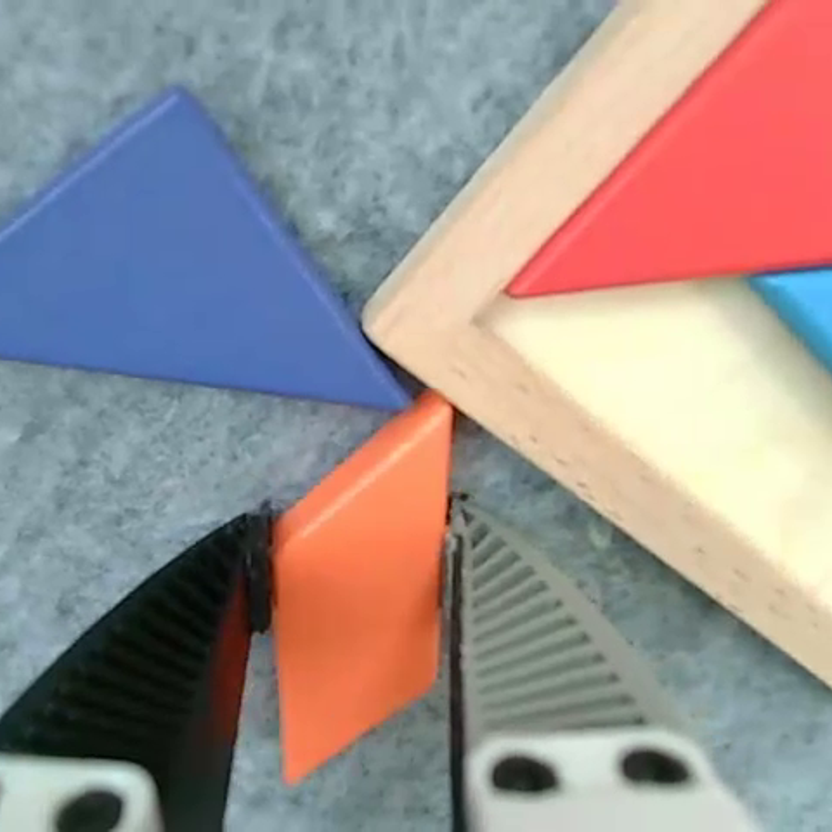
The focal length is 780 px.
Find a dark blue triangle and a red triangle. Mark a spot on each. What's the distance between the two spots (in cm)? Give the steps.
Dark blue triangle: at (151, 267), depth ≈ 8.2 cm
Red triangle: at (763, 174), depth ≈ 8.1 cm
Offset in the image plane ≈ 6.4 cm
Depth offset = 8.2 - 8.1 = 0.1 cm
Straight-line distance = √(offset in the image plane² + depth offset²) = √(6.4² + 0.1²) = 6.4 cm
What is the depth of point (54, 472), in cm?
10.5
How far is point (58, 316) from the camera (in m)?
0.08
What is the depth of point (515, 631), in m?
0.09
